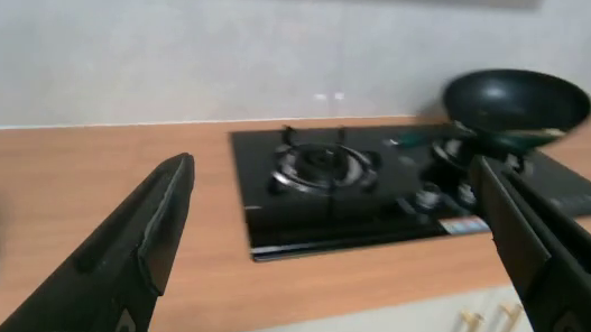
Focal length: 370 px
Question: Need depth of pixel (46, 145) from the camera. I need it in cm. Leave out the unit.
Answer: 70.4

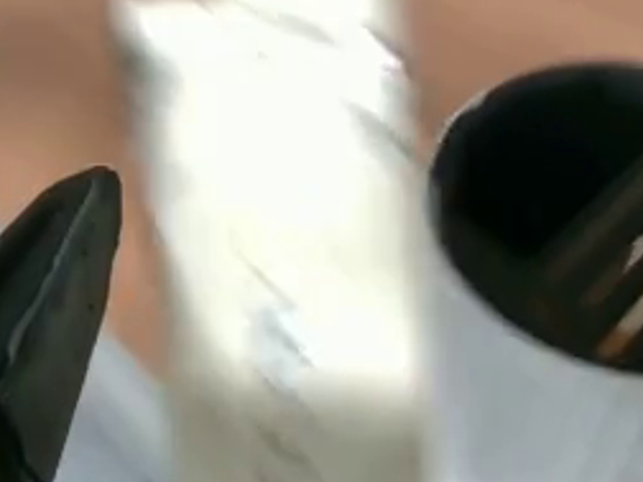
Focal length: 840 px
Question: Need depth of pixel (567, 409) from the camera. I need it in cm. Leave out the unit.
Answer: 26.7

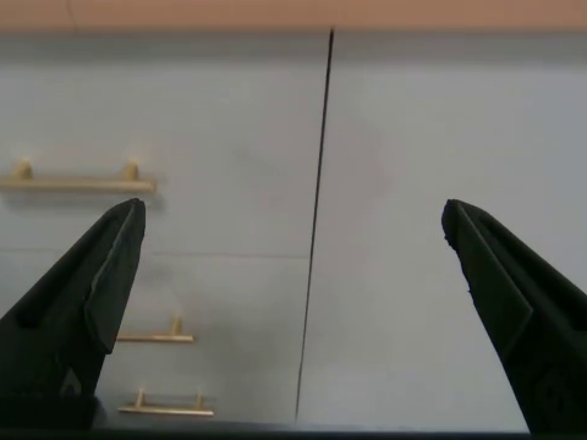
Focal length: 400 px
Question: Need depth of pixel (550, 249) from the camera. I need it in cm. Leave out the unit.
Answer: 44.4

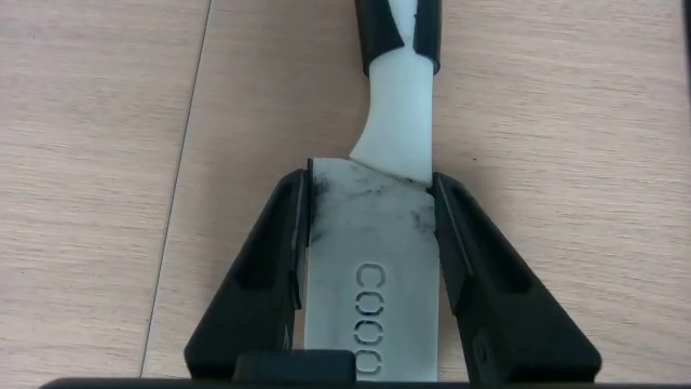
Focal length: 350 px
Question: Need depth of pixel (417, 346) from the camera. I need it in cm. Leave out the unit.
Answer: 11.3

